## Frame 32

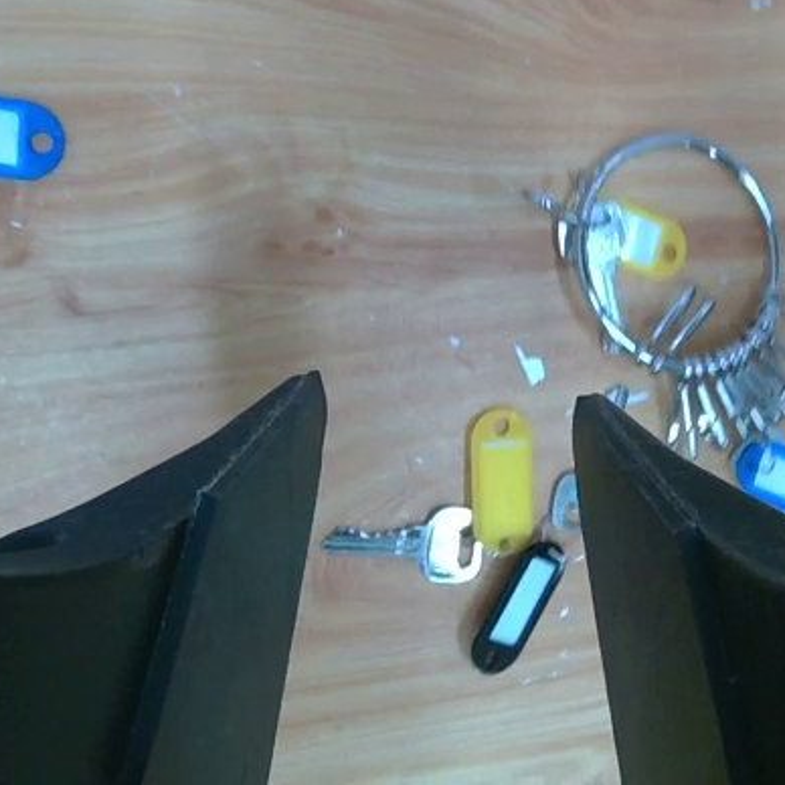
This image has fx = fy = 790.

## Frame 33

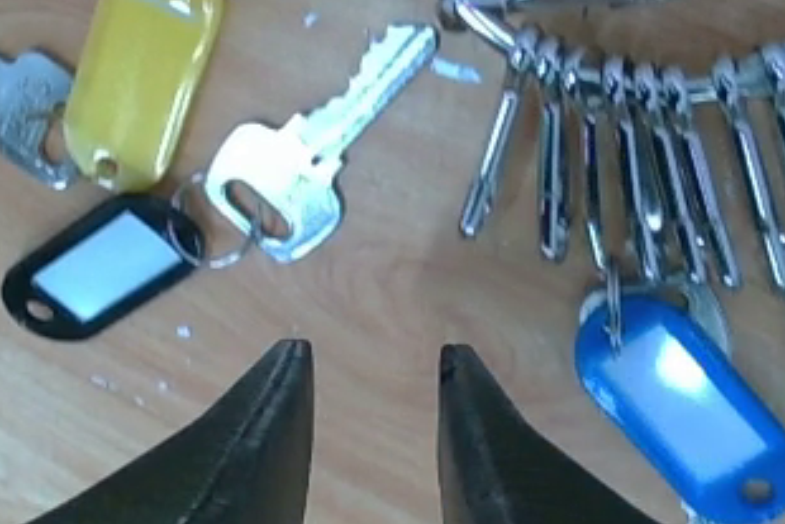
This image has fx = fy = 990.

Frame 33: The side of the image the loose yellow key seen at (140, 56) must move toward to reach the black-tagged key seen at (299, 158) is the right.
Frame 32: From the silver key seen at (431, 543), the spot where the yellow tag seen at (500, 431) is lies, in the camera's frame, 2.3 cm to the right, 3.5 cm up and 0.7 cm forward.
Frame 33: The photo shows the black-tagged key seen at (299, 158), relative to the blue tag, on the left.
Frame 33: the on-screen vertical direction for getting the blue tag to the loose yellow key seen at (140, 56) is up
